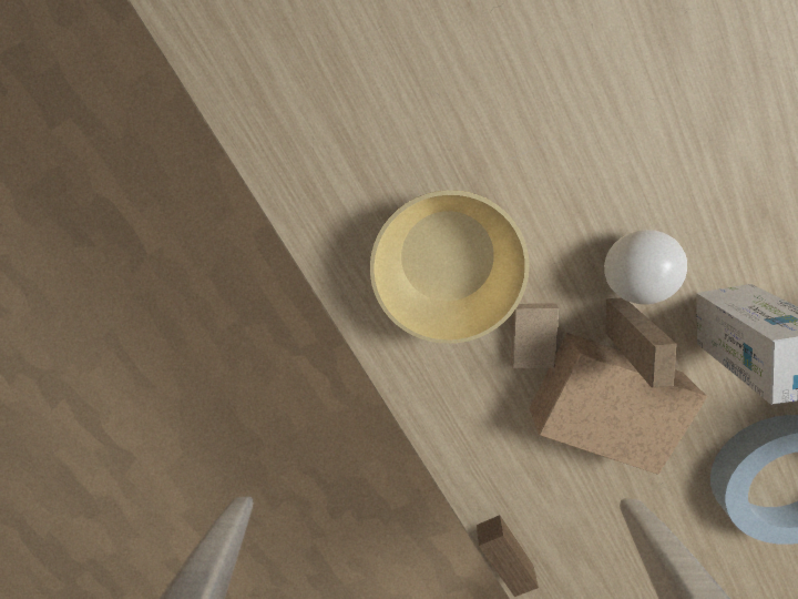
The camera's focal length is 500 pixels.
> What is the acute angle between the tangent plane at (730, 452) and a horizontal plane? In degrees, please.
approximately 90°
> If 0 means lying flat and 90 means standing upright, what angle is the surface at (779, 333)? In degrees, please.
approximately 89°
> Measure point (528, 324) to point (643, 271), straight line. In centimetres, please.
approximately 9.2 cm
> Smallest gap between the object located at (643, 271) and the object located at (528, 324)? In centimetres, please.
approximately 3.9 cm
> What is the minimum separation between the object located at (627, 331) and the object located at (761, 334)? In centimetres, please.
approximately 5.3 cm
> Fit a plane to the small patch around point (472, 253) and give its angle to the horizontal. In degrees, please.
approximately 0°
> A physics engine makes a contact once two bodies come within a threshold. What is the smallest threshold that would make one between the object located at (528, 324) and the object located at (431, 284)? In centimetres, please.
approximately 1.7 cm
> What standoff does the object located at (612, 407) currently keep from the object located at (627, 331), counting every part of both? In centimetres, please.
approximately 1.0 cm
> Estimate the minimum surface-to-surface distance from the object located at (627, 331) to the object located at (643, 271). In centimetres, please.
approximately 0.5 cm
